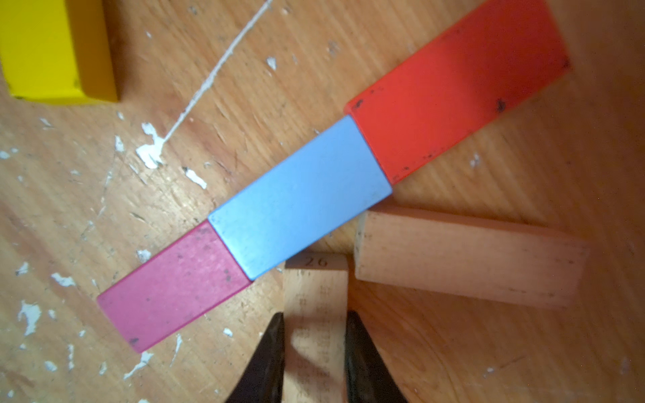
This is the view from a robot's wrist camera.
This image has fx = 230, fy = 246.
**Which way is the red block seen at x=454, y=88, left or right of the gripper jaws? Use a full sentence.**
Relative to the end effector, the red block seen at x=454, y=88 falls on the right.

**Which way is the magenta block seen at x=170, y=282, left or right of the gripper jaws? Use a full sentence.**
Relative to the end effector, the magenta block seen at x=170, y=282 falls on the left.

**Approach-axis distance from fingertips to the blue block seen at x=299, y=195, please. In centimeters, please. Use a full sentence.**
Counting only the direction the gripper points, the blue block seen at x=299, y=195 is ahead of the jaw tips by 0.8 cm.

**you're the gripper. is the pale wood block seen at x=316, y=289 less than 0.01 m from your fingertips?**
No.

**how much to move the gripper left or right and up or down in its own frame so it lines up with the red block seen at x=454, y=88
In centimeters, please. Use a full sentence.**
The in-plane displacement from the gripper axis to the red block seen at x=454, y=88 amounts to 4.2 cm right and 8.5 cm up.

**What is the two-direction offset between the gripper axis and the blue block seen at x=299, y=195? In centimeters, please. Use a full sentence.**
The sideways and vertical offset from the gripper's axis to the blue block seen at x=299, y=195 is 0.6 cm left and 5.3 cm up.

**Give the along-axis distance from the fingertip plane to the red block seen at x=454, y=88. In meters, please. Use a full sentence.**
In the gripper's forward direction, the gap from the tips to the red block seen at x=454, y=88 measures 0.014 m.

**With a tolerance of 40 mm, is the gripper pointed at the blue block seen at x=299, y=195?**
No.

